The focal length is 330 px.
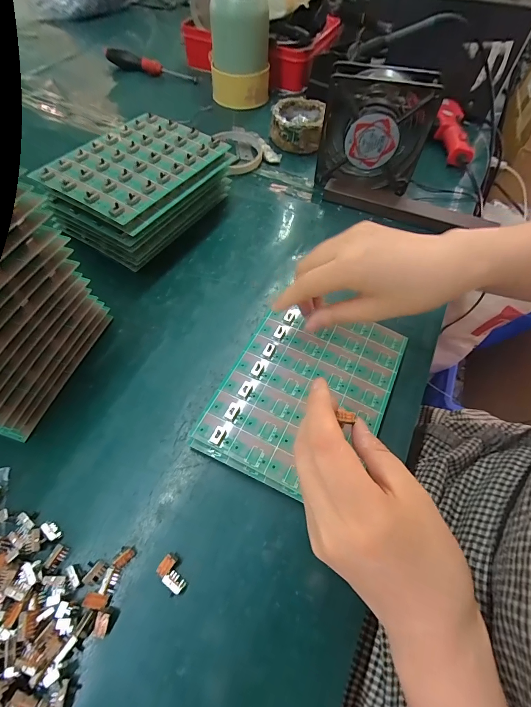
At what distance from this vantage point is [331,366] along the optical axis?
0.922ft

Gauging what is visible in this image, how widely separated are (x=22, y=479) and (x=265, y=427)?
176 millimetres

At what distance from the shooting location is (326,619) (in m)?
0.204

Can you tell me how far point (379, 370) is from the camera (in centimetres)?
28.4

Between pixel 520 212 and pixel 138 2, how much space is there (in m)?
0.979

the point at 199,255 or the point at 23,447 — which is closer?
the point at 23,447

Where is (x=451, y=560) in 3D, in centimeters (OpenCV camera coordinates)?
(8.7, 9.7, 15.6)

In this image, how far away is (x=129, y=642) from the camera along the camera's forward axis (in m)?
0.192

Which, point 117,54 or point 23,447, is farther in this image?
point 117,54

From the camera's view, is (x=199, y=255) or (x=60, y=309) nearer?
(x=60, y=309)

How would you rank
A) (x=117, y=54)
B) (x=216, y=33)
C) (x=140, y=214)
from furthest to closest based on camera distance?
1. (x=117, y=54)
2. (x=216, y=33)
3. (x=140, y=214)

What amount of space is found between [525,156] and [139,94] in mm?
796

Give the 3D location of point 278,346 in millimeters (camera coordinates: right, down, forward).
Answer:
(11, -6, 290)

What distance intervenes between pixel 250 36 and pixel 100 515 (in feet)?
2.076

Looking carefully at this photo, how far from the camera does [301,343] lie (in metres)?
0.294

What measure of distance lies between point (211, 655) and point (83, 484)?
0.135 metres

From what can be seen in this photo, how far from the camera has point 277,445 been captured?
9.61 inches

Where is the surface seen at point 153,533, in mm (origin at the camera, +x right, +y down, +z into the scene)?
(-75, 121, 223)

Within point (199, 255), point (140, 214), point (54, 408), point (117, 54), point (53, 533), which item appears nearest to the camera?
point (53, 533)

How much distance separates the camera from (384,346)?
297mm

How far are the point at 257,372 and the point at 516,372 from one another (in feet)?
3.321

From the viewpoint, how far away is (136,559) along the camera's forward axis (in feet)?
0.698

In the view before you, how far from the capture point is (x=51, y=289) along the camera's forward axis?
0.798 feet
